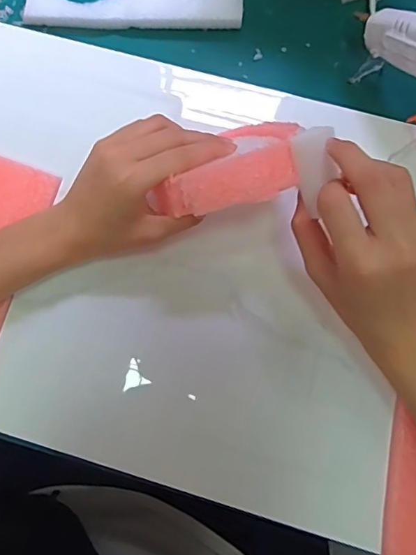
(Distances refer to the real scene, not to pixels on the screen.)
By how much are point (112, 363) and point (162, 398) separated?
4.4 centimetres

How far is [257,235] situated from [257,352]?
0.272ft

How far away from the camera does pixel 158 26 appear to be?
39.2cm

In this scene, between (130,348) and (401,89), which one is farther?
(401,89)

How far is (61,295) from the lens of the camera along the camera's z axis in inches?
13.72

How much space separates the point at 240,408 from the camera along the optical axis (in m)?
0.356

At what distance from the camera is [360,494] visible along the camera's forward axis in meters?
0.352

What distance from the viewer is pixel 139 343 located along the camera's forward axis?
36.4 centimetres

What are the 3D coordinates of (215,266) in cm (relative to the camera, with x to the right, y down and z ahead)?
(0.4, -0.9, 36.3)

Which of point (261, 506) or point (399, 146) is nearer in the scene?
point (261, 506)

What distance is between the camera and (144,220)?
30.6 cm

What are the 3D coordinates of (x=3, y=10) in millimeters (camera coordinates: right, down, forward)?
(-172, -226, 385)

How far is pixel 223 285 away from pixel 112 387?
10.9 cm

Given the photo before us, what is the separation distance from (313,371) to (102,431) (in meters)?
0.154

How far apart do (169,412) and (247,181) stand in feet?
0.586

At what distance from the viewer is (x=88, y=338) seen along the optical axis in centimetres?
35.7

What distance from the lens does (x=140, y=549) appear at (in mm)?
451

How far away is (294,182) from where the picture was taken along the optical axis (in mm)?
291

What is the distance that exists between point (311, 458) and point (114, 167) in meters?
0.233

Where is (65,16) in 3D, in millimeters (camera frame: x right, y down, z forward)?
(-116, -214, 379)

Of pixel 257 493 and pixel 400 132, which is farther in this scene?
pixel 400 132
